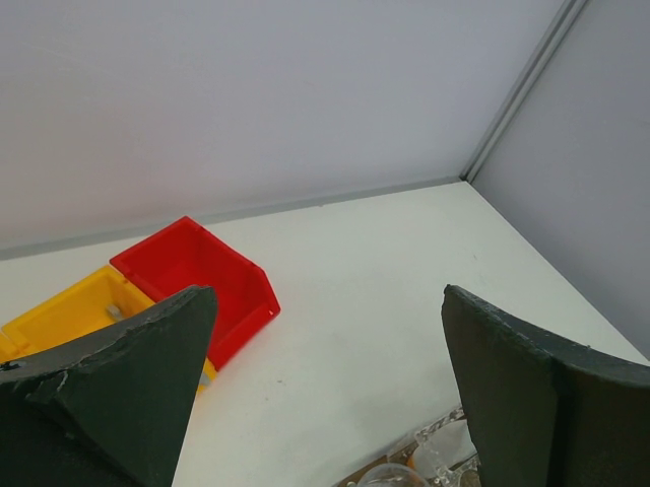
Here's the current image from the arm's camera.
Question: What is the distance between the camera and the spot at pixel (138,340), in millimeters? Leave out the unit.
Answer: 93

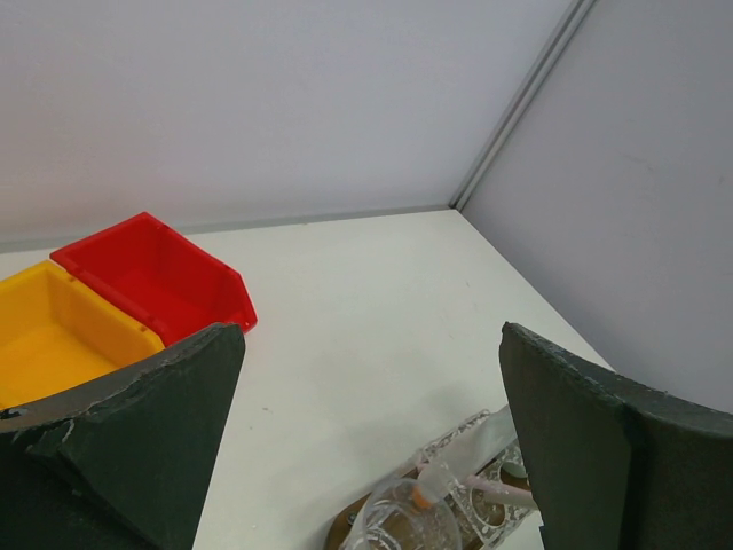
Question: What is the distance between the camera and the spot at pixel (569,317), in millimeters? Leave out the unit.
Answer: 899

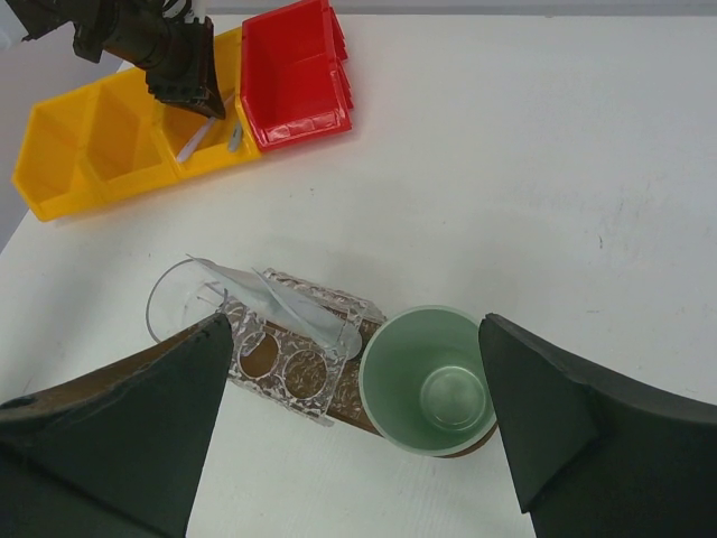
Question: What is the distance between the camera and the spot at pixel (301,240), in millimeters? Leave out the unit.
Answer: 509

